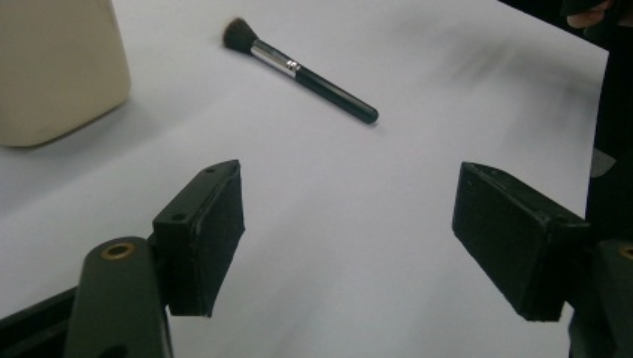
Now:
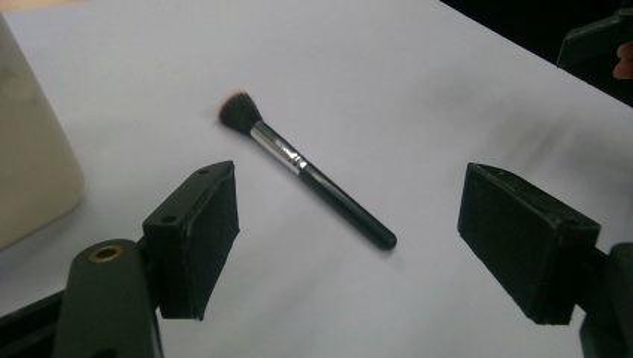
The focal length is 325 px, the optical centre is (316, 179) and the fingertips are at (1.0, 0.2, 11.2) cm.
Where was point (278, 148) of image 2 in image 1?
[276, 58]
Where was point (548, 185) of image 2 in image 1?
[494, 97]
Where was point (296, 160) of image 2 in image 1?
[291, 65]
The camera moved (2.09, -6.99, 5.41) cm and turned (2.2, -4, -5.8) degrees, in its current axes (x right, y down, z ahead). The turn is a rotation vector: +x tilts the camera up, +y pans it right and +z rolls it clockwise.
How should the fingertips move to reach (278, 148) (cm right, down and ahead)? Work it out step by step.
Same point in image 1: (276, 58)
Lens distortion: small
With the camera's turn undone = (276, 58) rotated by (-2.2, 4, 5.8) degrees = (311, 70)
Disparity in y = 70 − 148 = -78 px
Pixels from centre = 70 − 179 = -109 px
Depth = (focal length × move down − pixels from centre × move ahead) ÷ disparity = (325 × (-6.99) − (-109) × 5.41) ÷ (-78) = (-2271.75 − (-589.69)) ÷ (-78) = -1682.06 ÷ (-78) = 21.6 cm
Right of the camera = (x − centre x) × depth ÷ focal length = (278 − 316) × 21.6 ÷ 325 = -2.5 cm
Down from the camera = (y − centre y) × depth ÷ focal length = (148 − 179) × 21.6 ÷ 325 = -2.1 cm
From the fingertips = (right, down, depth) − fingertips = (-2.5, -2.1, 21.6) − (1.0, 0.2, 11.2) = (-3.5, -2.3, 10.4) cm
Between the fingers? no
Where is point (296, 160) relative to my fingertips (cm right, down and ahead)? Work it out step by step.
Same point in image 1: (291, 65)
Lens distortion: small
With the camera's turn undone = (291, 65) rotated by (-2.2, 4, 5.8) degrees = (325, 78)
Disparity in y = 78 − 160 = -82 px
Pixels from centre = 78 − 179 = -101 px
Depth = (focal length × move down − pixels from centre × move ahead) ÷ disparity = (325 × (-6.99) − (-101) × 5.41) ÷ (-82) = (-2271.75 − (-546.41)) ÷ (-82) = -1725.34 ÷ (-82) = 21.0 cm
Right of the camera = (x − centre x) × depth ÷ focal length = (296 − 316) × 21.0 ÷ 325 = -1.3 cm
Down from the camera = (y − centre y) × depth ÷ focal length = (160 − 179) × 21.0 ÷ 325 = -1.2 cm
From the fingertips = (right, down, depth) − fingertips = (-1.3, -1.2, 21.0) − (1.0, 0.2, 11.2) = (-2.3, -1.4, 9.8) cm
Between the fingers? no
